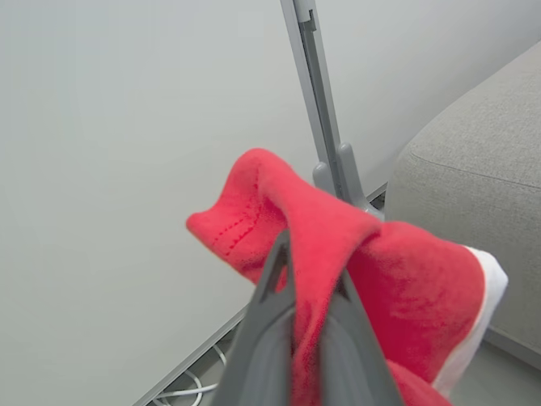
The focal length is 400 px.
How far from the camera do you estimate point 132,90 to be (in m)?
0.519

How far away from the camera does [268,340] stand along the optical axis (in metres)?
0.072

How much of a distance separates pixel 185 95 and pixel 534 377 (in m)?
0.650

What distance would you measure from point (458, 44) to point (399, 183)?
649 millimetres

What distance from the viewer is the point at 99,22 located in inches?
18.82

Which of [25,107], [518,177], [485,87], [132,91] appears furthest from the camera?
[485,87]

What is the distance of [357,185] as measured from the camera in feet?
2.777

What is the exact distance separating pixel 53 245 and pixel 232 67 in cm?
33.9

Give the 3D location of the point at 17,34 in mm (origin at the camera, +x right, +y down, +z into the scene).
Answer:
(-262, -175, 434)

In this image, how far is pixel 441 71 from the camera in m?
0.959

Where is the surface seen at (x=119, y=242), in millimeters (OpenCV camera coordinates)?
(-203, 54, 556)

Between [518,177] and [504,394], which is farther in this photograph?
[504,394]

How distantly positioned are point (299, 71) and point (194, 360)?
52.7 cm

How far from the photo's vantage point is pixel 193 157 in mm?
593

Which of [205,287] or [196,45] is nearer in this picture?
[196,45]

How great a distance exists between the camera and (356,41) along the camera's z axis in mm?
748

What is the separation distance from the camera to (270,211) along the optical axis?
0.114m

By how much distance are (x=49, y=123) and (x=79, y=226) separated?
129mm

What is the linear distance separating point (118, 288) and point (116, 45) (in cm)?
31.9

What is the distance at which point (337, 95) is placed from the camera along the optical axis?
756mm

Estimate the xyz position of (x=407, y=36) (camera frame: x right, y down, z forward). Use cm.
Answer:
(30.0, -36.4, 84.1)

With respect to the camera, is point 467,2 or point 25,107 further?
point 467,2

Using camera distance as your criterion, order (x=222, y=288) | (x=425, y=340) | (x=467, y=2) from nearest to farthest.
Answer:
(x=425, y=340), (x=222, y=288), (x=467, y=2)
